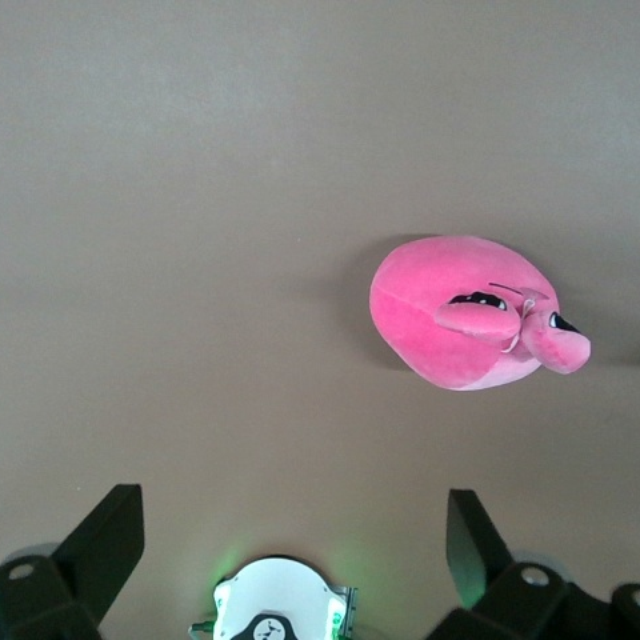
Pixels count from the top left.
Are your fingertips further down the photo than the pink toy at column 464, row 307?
Yes.
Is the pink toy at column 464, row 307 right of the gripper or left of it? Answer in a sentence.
The pink toy at column 464, row 307 is positioned to the gripper's right.
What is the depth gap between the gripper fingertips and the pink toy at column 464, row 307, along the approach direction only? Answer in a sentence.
To be level with the pink toy at column 464, row 307, the gripper must still advance 24.2 cm.
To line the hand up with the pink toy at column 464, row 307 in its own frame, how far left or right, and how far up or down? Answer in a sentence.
The sideways and vertical offset from the gripper's axis to the pink toy at column 464, row 307 is 11.6 cm right and 5.6 cm up.
